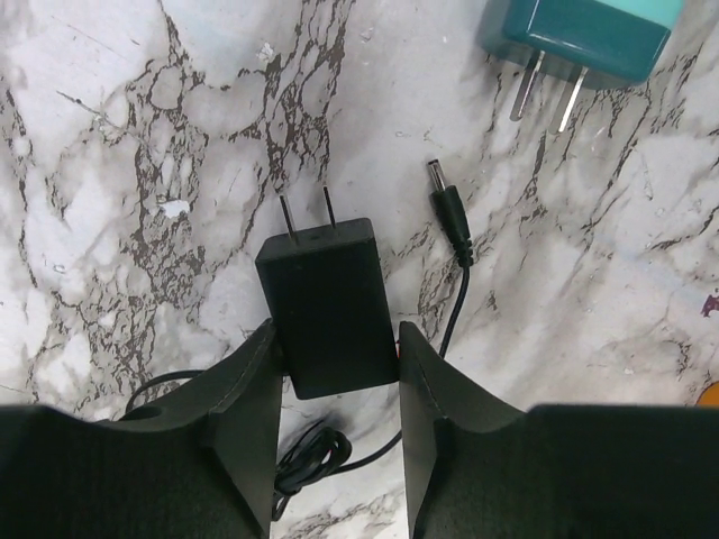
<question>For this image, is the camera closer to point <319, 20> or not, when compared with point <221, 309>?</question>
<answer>Yes</answer>
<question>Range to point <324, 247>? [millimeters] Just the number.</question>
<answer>123</answer>
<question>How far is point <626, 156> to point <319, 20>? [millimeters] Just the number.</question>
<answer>106</answer>
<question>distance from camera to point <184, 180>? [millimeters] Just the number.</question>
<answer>138</answer>
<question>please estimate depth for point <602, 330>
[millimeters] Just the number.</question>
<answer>166</answer>
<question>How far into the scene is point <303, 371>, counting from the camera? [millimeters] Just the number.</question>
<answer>137</answer>
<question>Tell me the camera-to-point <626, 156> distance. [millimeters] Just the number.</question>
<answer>142</answer>
